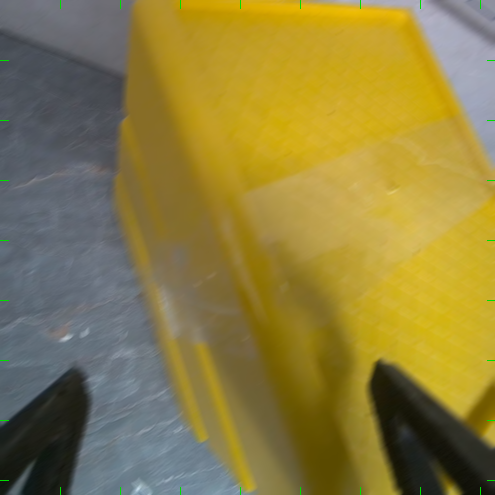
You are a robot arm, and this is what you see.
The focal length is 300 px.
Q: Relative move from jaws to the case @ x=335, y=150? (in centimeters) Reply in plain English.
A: The fingertips need to go 4.6 cm to the right, 5.5 cm up and 6.7 cm forward.
